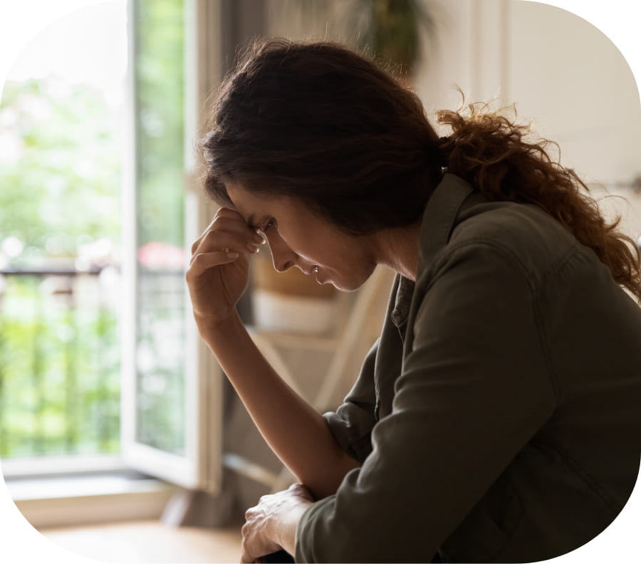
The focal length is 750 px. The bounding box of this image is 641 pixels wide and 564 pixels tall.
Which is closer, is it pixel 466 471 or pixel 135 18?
pixel 466 471

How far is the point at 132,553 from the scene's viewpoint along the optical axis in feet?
9.20

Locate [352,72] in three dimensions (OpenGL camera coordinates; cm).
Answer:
(4, 27, -95)

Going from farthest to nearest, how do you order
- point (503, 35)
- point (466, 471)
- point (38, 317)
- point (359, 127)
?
point (38, 317) → point (503, 35) → point (359, 127) → point (466, 471)

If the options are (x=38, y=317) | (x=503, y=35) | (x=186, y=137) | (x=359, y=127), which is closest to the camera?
(x=359, y=127)

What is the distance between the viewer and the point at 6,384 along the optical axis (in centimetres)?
437

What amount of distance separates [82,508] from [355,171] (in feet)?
9.20

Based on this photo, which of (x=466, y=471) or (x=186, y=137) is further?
(x=186, y=137)

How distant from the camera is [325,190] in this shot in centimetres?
94

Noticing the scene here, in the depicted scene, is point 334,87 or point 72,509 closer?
point 334,87

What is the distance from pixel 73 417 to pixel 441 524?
389 centimetres

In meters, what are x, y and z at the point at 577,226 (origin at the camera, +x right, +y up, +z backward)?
(0.32, 0.07, -0.94)

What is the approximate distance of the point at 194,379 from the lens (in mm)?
2965

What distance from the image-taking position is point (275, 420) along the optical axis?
3.89 ft

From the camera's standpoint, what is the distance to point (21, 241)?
6.52 metres

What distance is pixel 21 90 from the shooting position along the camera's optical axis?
21.6 feet

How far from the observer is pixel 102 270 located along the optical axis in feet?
14.6

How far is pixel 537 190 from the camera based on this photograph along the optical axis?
3.12ft

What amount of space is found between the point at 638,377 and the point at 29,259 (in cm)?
636

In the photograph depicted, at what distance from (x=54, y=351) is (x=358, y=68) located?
3844mm

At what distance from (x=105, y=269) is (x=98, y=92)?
2.99m

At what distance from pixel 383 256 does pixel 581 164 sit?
1265 millimetres

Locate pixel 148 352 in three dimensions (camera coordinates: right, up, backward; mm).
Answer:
(-735, -300, -3191)
